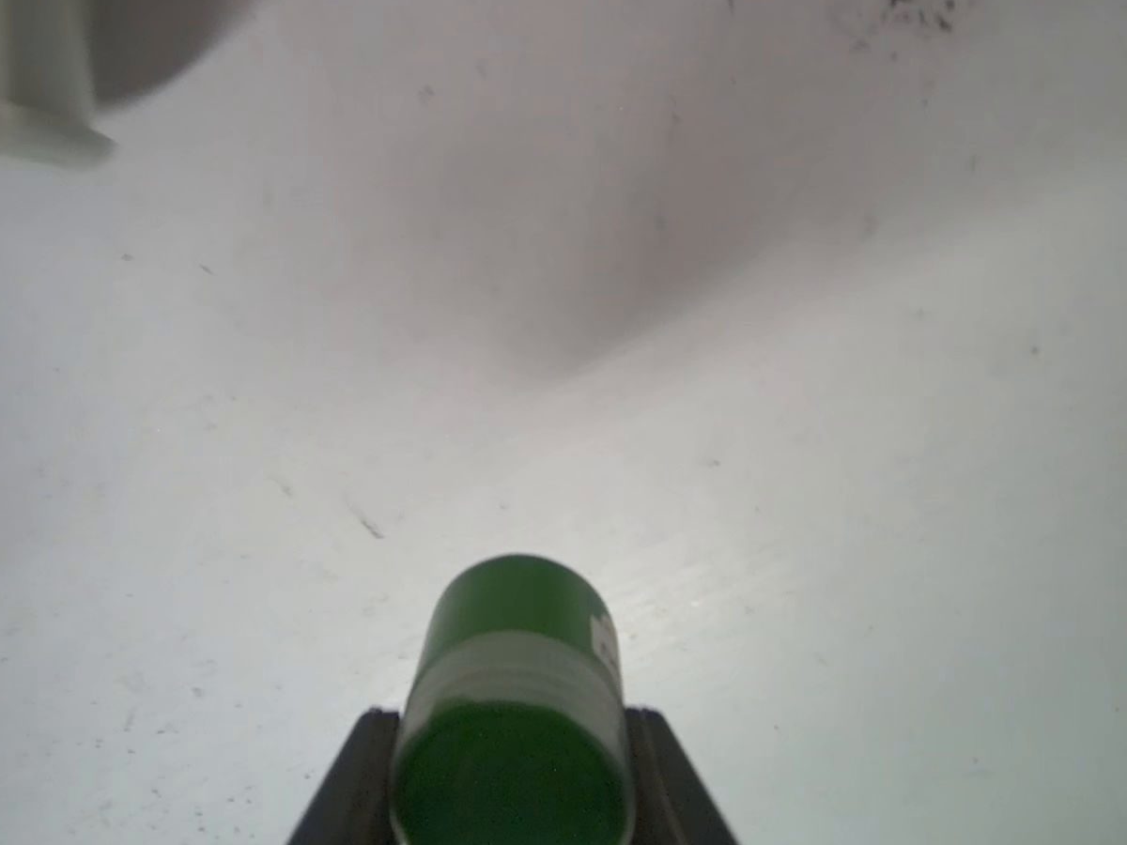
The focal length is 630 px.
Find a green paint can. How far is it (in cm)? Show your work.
Location: (513, 801)
Edge pixels: (401, 729), (624, 729)
Apparent span = 624 - 401 = 223 px
Actual span ≈ 2.9 cm
Distance = focal length × actual span / apparent span = 630 × 2.9 / 223 = 8.2 cm
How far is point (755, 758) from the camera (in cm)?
18.8
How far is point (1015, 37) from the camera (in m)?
0.15
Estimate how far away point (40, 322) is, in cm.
20.8
